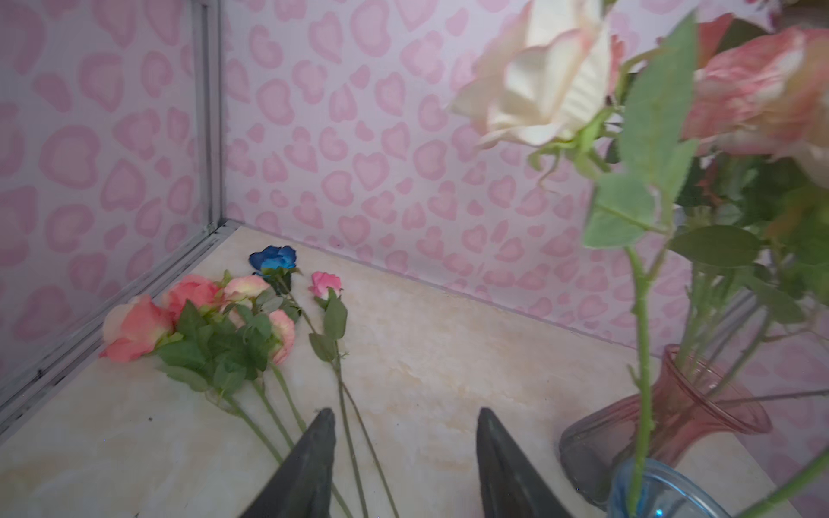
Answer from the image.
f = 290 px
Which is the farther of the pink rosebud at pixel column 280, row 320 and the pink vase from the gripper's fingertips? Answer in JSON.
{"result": "pink vase"}
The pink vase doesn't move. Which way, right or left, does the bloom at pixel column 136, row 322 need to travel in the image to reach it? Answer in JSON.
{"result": "right"}
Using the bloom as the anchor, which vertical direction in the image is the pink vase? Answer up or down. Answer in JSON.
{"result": "down"}
